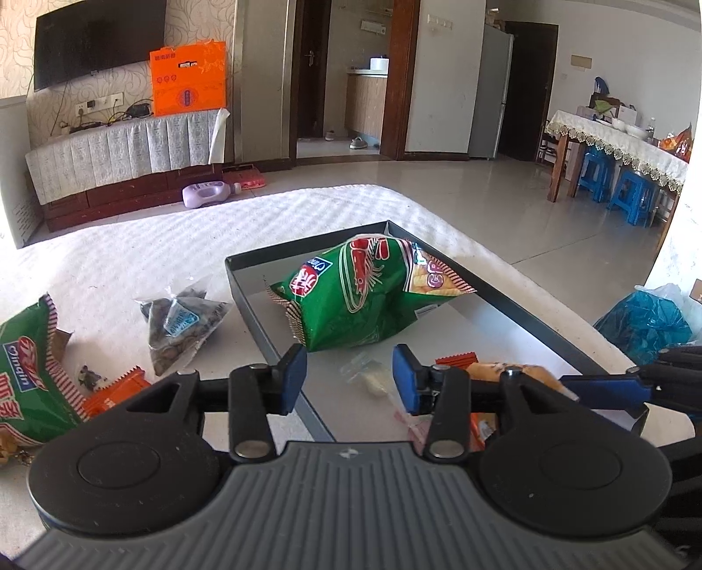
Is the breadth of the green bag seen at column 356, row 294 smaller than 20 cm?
Yep
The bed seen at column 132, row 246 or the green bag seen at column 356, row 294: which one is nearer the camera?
green bag
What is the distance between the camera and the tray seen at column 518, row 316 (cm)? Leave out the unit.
22.7
